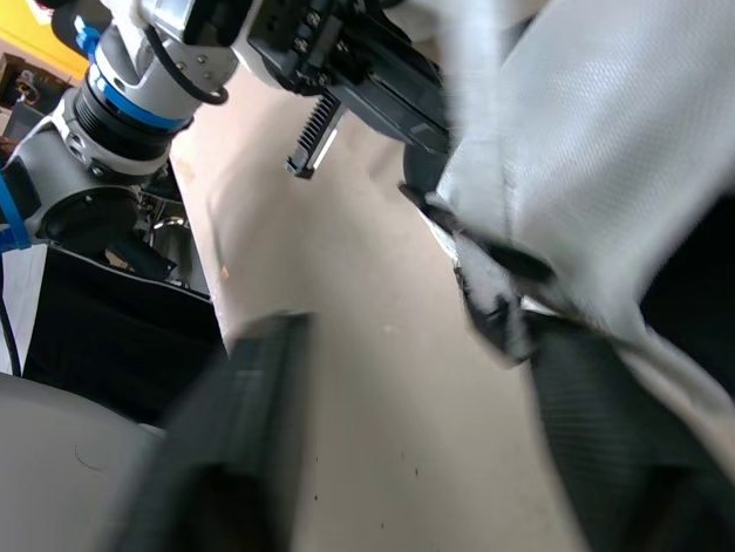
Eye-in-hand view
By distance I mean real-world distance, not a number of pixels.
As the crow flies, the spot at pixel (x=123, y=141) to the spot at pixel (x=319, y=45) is 15.9 centimeters.
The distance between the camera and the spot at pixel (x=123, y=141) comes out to 25.7 centimeters.
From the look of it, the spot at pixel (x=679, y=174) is 6.8 centimeters from the camera.
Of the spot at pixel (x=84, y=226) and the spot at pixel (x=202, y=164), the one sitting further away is the spot at pixel (x=202, y=164).
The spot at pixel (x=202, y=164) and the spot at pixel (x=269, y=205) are 14.8 centimeters apart.
